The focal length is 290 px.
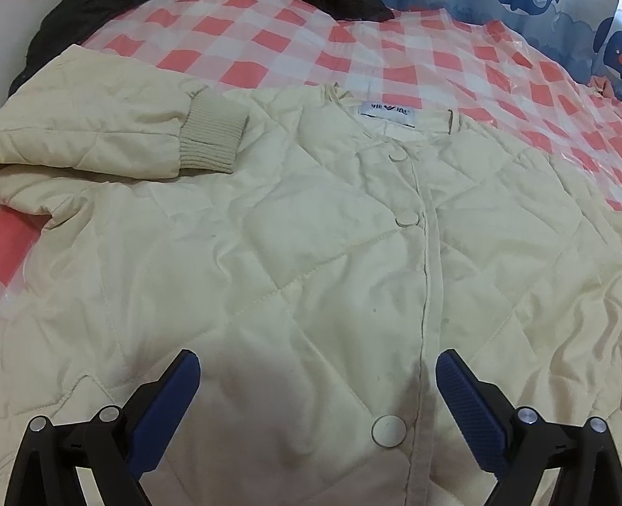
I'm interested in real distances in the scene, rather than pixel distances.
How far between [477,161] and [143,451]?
1.013ft

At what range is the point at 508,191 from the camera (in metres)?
0.212

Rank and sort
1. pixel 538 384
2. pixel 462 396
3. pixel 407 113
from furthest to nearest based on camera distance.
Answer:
pixel 407 113 > pixel 538 384 > pixel 462 396

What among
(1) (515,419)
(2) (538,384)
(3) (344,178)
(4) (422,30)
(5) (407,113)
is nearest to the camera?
(1) (515,419)

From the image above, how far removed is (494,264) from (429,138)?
171mm

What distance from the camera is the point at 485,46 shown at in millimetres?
472

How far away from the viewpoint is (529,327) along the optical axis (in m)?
0.133

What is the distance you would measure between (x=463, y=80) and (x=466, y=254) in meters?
0.435

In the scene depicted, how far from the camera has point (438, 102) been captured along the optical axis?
1.211 feet

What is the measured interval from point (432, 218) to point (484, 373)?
0.347 ft

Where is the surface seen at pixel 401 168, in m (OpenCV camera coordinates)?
(0.073, -0.070, 0.226)

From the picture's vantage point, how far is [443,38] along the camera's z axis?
48.2 centimetres

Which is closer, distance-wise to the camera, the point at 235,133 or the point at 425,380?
the point at 425,380

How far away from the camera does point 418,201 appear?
0.646 ft

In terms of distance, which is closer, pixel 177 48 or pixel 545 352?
pixel 545 352

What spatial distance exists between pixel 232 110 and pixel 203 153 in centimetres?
6.4

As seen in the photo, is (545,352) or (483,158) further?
(483,158)

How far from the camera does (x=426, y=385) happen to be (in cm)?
11.8

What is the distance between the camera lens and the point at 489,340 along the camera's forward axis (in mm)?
131

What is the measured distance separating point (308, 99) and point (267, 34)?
0.228 metres

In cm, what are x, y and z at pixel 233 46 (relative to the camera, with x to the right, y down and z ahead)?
(-12.0, -32.3, 36.4)

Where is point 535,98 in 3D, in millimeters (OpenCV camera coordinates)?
(450, -324, 404)

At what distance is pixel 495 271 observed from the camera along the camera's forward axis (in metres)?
0.157
